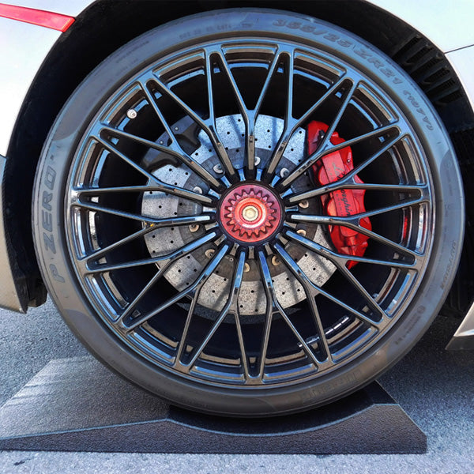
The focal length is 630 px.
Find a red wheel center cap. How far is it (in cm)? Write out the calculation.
Location: (250, 213)
Edge pixels: (220, 212), (280, 214)
Apparent size = √((280 - 220)² + (214 - 212)²) = 60 px
Physical size ≈ 9.7 cm
Depth = focal length × physical size / apparent size = 630 × 9.7 / 60 = 101.8 cm
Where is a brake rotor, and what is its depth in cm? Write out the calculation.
Location: (206, 252)
Edge pixels: (186, 118), (263, 314)
Apparent size = √((263 - 186)² + (314 - 118)²) = 211 px
Physical size ≈ 36.4 cm
Depth = focal length × physical size / apparent size = 630 × 36.4 / 211 = 108.7 cm
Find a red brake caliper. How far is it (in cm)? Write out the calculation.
Location: (339, 197)
Edge pixels: (320, 122), (355, 263)
Apparent size = √((355 - 320)² + (263 - 122)²) = 145 px
Physical size ≈ 24.5 cm
Depth = focal length × physical size / apparent size = 630 × 24.5 / 145 = 106.4 cm
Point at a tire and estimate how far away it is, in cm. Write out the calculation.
Location: (267, 250)
Edge pixels: (36, 196), (460, 231)
Apparent size = √((460 - 36)² + (231 - 196)²) = 425 px
Physical size ≈ 67.5 cm
Depth = focal length × physical size / apparent size = 630 × 67.5 / 425 = 100.1 cm
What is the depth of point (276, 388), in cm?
100.5
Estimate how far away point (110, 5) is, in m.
0.986
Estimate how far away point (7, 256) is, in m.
0.979
